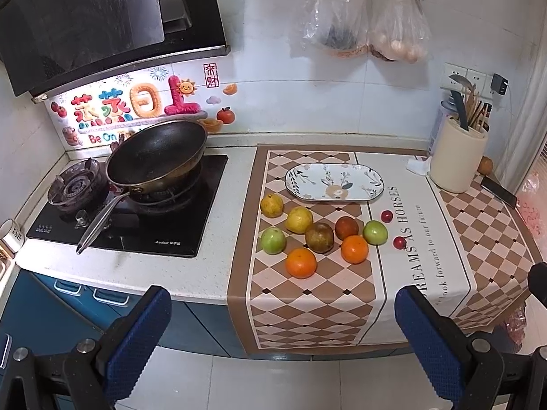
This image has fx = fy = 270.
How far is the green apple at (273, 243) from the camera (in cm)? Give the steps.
Actual size ≈ 6.1 cm
Edge pixels: (273, 227), (273, 254)
Apparent size = 254 − 227 = 27 px
Distance from the camera = focal length × actual size / apparent size = 270 × 6.1 / 27 = 61.0 cm
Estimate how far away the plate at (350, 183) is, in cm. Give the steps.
Actual size ≈ 28.0 cm
Edge pixels: (284, 181), (383, 183)
Apparent size = √((383 − 284)² + (183 − 181)²) = 99 px
Distance from the camera = focal length × actual size / apparent size = 270 × 28.0 / 99 = 76.4 cm
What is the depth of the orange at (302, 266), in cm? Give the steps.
Actual size ≈ 6.4 cm
Edge pixels: (294, 249), (307, 277)
Apparent size = √((307 − 294)² + (277 − 249)²) = 31 px
Distance from the camera = focal length × actual size / apparent size = 270 × 6.4 / 31 = 55.7 cm
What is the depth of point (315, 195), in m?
0.73
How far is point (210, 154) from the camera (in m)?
0.90
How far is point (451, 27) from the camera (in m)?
0.56
